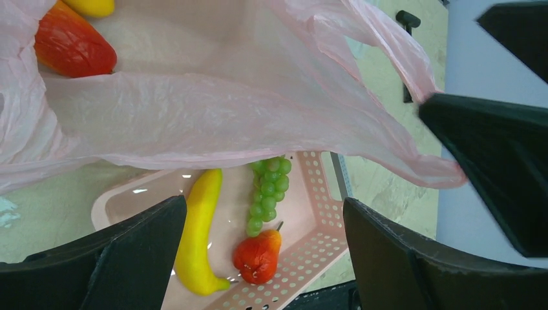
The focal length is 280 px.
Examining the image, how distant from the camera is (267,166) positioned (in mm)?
363

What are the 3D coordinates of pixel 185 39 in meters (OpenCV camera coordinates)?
(-0.114, -0.145, 0.339)

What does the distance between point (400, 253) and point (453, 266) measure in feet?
0.060

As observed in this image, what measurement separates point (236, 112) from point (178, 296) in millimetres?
235

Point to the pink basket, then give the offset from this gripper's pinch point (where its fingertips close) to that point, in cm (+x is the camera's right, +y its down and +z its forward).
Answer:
(316, 242), offset (6.7, 10.7, 27.9)

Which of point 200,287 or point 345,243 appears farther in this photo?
point 345,243

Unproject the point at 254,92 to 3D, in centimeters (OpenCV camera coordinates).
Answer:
(-2.4, -6.7, 28.8)

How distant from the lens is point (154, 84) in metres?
0.268

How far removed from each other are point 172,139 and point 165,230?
0.501 feet

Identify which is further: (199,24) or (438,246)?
(199,24)

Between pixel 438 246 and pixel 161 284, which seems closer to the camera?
pixel 438 246

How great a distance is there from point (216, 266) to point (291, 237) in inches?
4.98

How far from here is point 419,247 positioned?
0.271 ft

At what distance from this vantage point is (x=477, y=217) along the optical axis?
700 mm

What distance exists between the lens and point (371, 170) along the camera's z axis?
0.576 meters

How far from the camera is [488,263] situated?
0.221 ft

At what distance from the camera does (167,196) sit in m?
0.325

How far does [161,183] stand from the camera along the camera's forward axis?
32.1 centimetres
